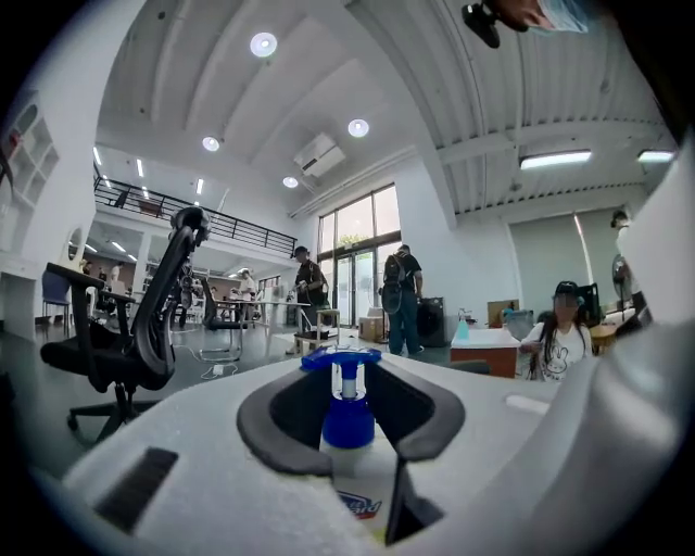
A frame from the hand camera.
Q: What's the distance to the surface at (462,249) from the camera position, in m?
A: 3.116
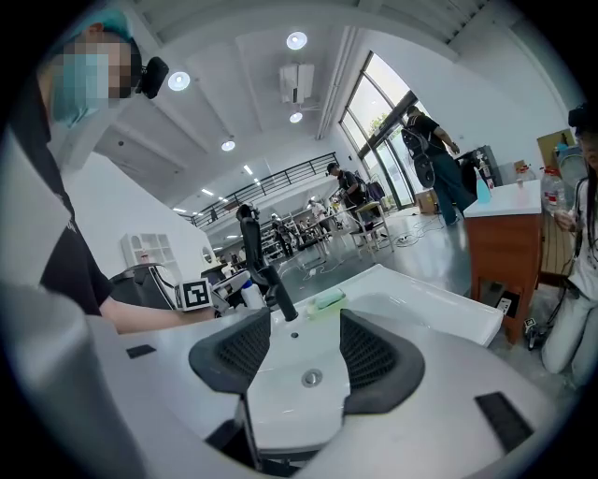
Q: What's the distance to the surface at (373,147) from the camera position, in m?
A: 4.089
